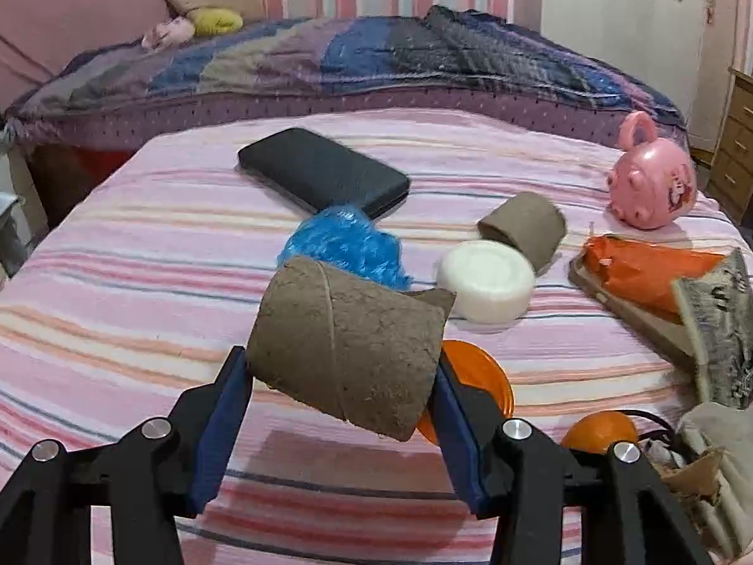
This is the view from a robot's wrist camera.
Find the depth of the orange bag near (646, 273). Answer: 201 millimeters
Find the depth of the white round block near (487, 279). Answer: 211 millimeters
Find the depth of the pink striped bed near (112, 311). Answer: 218 millimeters
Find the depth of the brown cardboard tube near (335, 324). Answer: 107 millimeters
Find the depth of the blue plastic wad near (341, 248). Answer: 198 millimeters
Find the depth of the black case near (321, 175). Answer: 318 millimeters
